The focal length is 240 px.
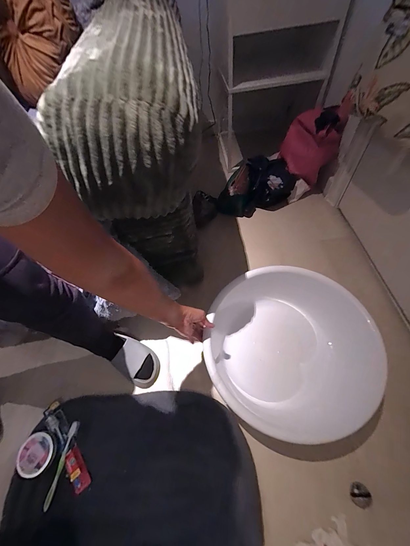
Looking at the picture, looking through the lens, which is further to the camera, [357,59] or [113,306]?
[357,59]

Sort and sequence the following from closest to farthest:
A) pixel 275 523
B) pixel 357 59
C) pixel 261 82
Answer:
pixel 275 523
pixel 357 59
pixel 261 82

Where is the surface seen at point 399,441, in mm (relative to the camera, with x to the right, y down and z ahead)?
(500, 433, 613)

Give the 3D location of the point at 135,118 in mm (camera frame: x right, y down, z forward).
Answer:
(-98, -218, 336)

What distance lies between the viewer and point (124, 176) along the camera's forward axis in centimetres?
36.8

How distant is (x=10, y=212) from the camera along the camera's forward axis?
0.18 m

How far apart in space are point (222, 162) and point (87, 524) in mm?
1454

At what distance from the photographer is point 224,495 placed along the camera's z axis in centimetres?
55.7

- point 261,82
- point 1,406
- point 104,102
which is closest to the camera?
point 104,102

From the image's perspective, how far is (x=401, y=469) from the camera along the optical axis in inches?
22.77

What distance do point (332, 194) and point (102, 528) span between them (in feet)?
4.45

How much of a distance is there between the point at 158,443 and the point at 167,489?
0.321 feet

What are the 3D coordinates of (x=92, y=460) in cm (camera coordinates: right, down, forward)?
(-29.4, 49.2, 62.4)

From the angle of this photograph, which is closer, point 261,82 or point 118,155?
point 118,155

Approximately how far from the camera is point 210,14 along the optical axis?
104.9 centimetres

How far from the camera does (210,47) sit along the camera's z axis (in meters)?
1.16

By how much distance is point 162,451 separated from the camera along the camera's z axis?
0.62 m

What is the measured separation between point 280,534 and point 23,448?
0.67 m

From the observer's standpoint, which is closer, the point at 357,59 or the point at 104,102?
the point at 104,102

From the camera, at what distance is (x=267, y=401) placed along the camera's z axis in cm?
68.1

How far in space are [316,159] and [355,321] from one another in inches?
29.18

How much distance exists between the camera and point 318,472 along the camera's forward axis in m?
0.59

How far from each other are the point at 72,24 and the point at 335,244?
1074 millimetres
